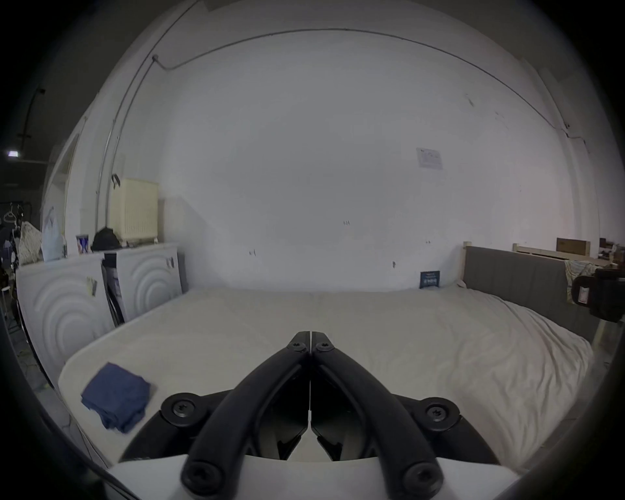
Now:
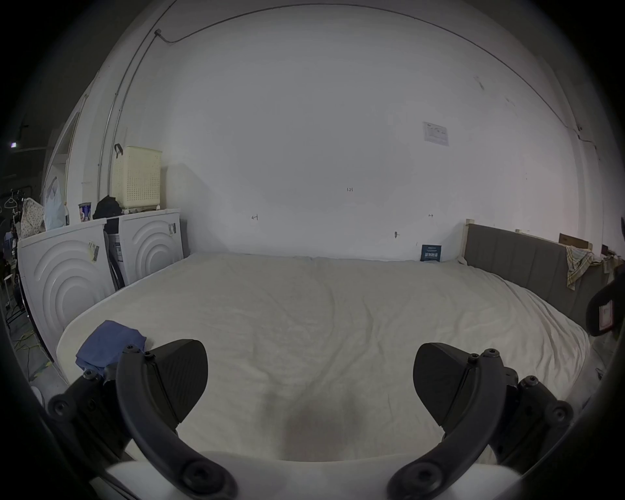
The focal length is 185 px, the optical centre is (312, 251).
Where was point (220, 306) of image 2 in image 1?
[221, 350]
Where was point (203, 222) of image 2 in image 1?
[201, 256]
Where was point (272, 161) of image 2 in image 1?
[268, 196]
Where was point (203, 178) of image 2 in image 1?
[200, 212]
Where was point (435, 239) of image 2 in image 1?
[433, 264]
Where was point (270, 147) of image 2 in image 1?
[265, 181]
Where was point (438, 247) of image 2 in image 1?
[437, 273]
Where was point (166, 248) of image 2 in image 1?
[164, 283]
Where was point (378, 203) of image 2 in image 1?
[374, 234]
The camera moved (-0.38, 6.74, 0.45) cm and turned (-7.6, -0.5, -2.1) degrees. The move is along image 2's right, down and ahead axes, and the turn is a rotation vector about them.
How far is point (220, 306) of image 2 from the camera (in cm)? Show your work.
In image 1: (221, 350)
Lens distortion: too large to triangulate
Depth ≈ 54.7 cm
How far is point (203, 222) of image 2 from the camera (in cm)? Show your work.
In image 1: (201, 256)
Lens distortion: too large to triangulate
Depth ≈ 127.9 cm
